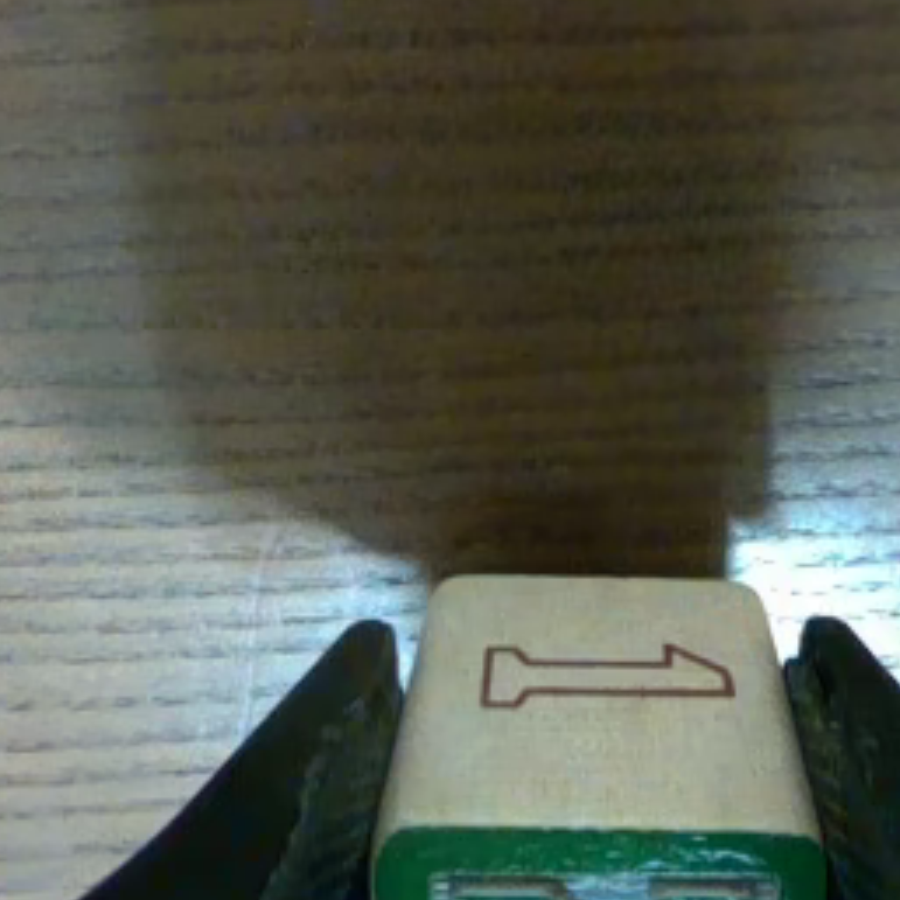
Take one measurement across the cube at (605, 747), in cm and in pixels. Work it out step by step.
Actual span ≈ 2.7 cm
Edges: (397, 747), (796, 747)
Apparent span = 796 - 397 = 399 px
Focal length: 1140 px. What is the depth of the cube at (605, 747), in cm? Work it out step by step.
Distance from the camera = focal length × actual span / apparent span = 1140 × 2.7 / 399 = 7.7 cm
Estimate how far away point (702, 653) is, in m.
0.085
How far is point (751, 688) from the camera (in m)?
0.082
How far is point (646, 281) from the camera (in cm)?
10.2
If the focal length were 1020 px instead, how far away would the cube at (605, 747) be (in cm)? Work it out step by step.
Distance from the camera = focal length × actual span / apparent span = 1020 × 2.7 / 399 = 6.9 cm
